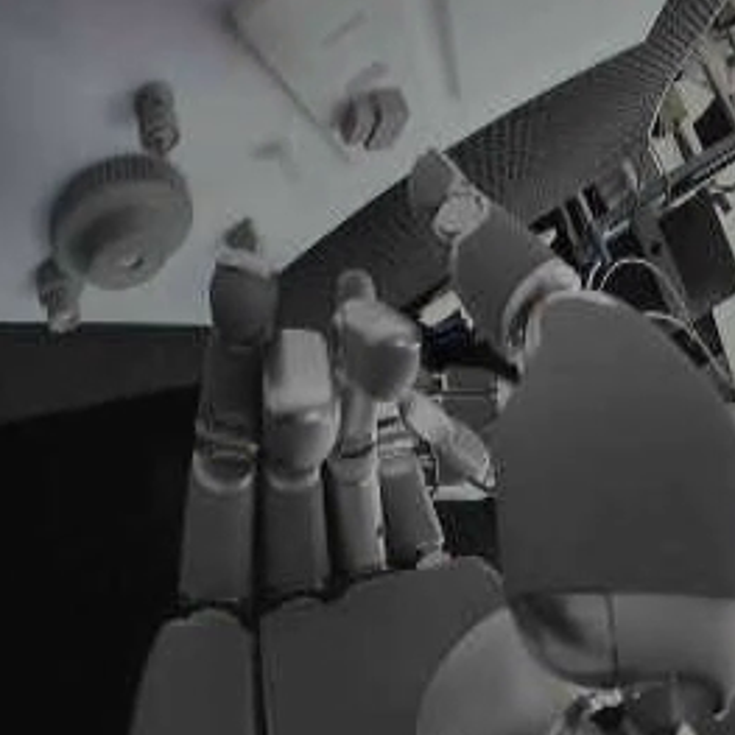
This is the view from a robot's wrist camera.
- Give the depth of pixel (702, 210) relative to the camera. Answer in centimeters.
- 83.5 cm
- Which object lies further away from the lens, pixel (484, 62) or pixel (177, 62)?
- Pixel (484, 62)
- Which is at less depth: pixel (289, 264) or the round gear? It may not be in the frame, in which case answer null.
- The round gear
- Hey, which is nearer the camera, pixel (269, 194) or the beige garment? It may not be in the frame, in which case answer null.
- null
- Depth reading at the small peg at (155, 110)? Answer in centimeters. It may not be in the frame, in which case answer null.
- 10.0 cm
